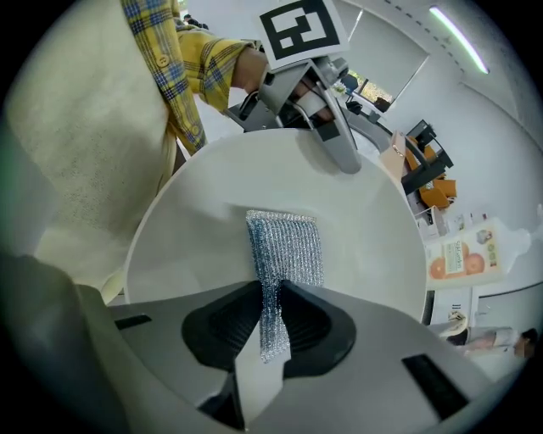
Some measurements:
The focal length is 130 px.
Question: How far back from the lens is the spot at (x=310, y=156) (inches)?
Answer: 5.5 inches.

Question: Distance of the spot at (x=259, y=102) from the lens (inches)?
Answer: 4.1 inches.

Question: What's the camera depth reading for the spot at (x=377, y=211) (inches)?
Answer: 6.1 inches.

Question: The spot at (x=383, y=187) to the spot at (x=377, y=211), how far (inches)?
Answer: 1.4 inches.

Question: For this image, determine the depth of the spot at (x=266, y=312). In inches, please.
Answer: 3.9 inches.

